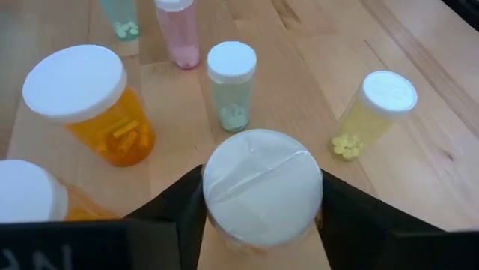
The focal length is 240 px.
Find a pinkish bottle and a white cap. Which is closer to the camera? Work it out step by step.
Pinkish bottle: at (175, 10), depth ≈ 16.2 cm
White cap: at (75, 82), depth ≈ 11.8 cm
Depths: 11.8 < 16.2
Closer to the camera: white cap
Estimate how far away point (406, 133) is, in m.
0.183
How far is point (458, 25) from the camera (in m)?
0.250
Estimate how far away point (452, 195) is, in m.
0.159
